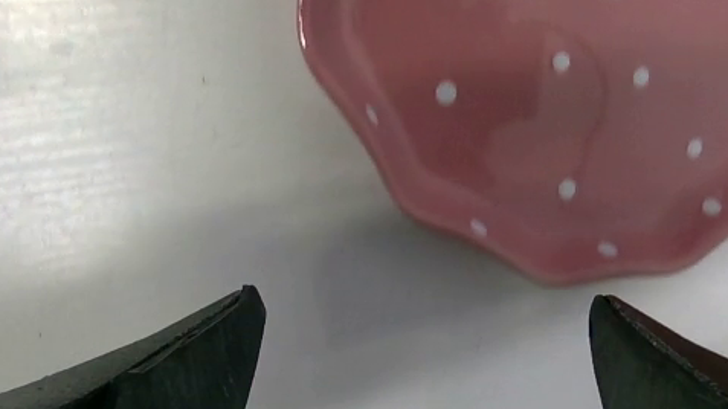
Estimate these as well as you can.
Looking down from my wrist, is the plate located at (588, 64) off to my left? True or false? False.
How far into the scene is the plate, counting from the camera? Approx. 18.7cm.
